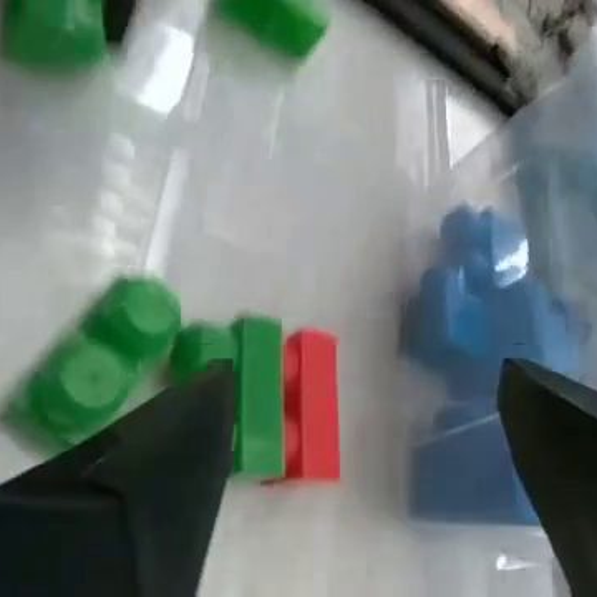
(1) what's the camera-frame offset from the green block seen at x=256, y=330 to the red block seen at x=310, y=382 (left/right, up/down, forward/back)?
[1] left 0.9 inches; up 0.9 inches; forward 0.2 inches
[2] right 0.9 inches; up 0.9 inches; forward 0.2 inches
[3] left 0.9 inches; down 0.9 inches; forward 0.2 inches
[4] right 0.9 inches; down 0.9 inches; forward 0.2 inches
Solution: 4
(2) The gripper's maximum opening is 0.4 inches. Is the red block seen at x=310, y=382 too wide to go between the fingers?
[1] Yes
[2] No
Solution: 1
